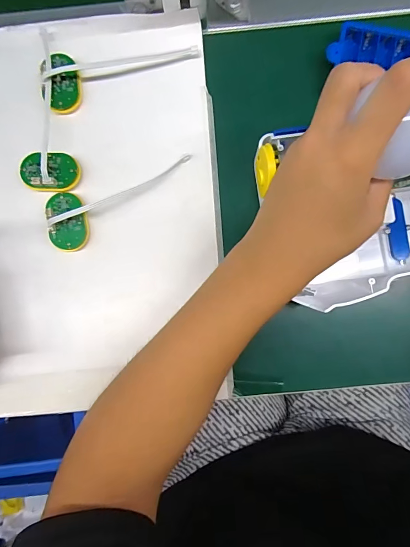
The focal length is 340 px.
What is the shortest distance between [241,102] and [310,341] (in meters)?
0.239

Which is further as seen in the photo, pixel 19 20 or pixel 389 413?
pixel 389 413

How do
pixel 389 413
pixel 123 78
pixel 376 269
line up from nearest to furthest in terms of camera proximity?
pixel 376 269 → pixel 123 78 → pixel 389 413

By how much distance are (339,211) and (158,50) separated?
0.244m

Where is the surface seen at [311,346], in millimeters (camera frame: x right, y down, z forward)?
(101, 68, 324)

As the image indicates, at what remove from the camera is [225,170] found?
32.8cm

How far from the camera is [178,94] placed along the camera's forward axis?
334 mm

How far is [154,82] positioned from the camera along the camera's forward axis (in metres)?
0.336

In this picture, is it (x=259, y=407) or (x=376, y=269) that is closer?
(x=376, y=269)

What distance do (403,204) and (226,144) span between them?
169mm

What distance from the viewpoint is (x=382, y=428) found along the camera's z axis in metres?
0.461

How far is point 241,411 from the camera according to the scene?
49.7 centimetres

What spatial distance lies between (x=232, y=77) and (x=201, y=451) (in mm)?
463

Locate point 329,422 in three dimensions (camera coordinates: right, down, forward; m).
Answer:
(0.176, 0.210, 0.482)

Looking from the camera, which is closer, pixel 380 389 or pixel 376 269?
pixel 376 269

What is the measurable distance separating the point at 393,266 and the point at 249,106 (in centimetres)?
19.9

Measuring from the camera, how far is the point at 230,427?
0.487 meters

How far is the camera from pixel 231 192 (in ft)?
1.074

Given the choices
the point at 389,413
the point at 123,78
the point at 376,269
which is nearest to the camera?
the point at 376,269

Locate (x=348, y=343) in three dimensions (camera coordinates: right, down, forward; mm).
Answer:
(134, 66, 321)

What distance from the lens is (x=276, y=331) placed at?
0.324 m

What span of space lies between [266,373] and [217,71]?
0.292m

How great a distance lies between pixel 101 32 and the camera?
0.324 metres
